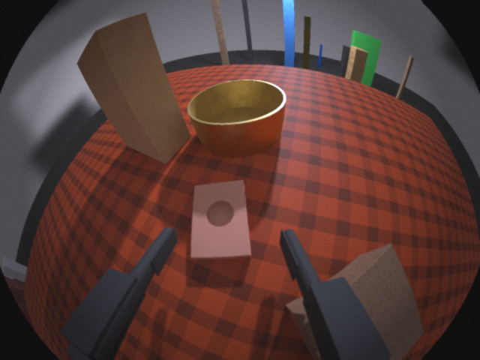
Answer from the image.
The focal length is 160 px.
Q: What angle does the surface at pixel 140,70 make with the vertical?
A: Roughly 0 degrees
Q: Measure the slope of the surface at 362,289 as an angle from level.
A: Roughly 0 degrees
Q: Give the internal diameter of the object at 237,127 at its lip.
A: Roughly 12.8 cm
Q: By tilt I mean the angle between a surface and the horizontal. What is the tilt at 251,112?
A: Roughly 0 degrees
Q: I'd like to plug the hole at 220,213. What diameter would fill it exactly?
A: Roughly 2.7 cm
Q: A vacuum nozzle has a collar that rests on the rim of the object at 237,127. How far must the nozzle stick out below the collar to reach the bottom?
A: Roughly 5.3 cm
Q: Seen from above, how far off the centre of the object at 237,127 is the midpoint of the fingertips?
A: Roughly 17.2 cm
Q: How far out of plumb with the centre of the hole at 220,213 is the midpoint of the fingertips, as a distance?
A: Roughly 3.0 cm
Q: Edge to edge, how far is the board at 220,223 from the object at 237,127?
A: Roughly 4.2 cm
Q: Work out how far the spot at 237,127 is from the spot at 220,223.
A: Roughly 9.8 cm
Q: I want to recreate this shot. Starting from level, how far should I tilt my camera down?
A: Roughly 55 degrees
